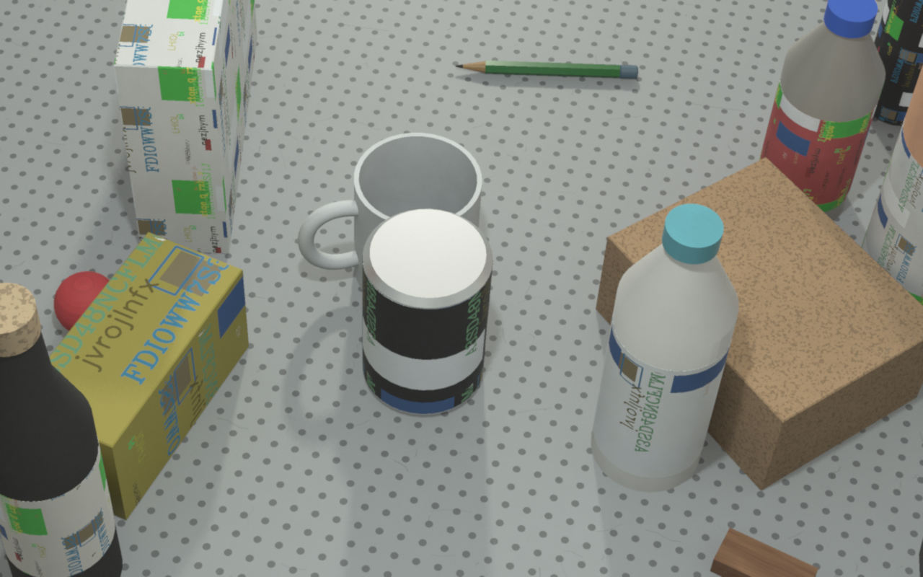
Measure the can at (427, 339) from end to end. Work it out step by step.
Actual size ≈ 12.6 cm
Endpoints: (427, 209), (427, 414)
Apparent size = 414 − 209 = 205 px
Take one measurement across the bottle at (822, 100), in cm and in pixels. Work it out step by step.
Actual size ≈ 6.2 cm
Endpoints: (777, 86), (872, 116)
Apparent size = √((872 − 777)² + (116 − 86)²) = 100 px
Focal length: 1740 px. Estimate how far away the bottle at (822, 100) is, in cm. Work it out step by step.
Distance from the camera = focal length × actual size / apparent size = 1740 × 6.2 / 100 = 107.9 cm
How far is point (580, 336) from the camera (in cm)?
109.1
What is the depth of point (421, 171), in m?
1.10
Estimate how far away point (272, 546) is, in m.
0.98
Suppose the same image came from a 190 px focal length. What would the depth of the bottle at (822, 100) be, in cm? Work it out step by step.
Distance from the camera = focal length × actual size / apparent size = 190 × 6.2 / 100 = 11.8 cm
